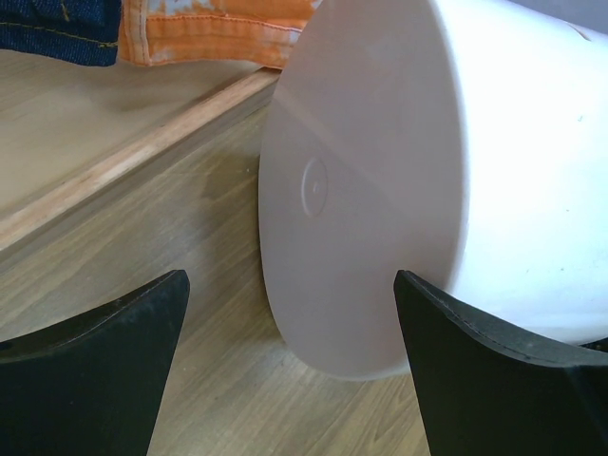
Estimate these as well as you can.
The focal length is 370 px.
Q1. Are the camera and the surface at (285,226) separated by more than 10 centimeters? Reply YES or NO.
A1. YES.

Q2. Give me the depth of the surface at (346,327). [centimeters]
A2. The surface at (346,327) sits 19.7 centimeters from the camera.

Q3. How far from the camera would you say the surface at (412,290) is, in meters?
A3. The camera sees the surface at (412,290) at a depth of 0.128 meters.

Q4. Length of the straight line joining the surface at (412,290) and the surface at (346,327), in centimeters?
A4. The vector from the surface at (412,290) to the surface at (346,327) has a length of 7.7 centimeters.

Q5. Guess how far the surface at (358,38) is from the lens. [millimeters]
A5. The surface at (358,38) appears at a camera distance of 188 millimeters.

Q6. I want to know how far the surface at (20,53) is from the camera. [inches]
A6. The distance between the lens and the surface at (20,53) is 11.5 inches.

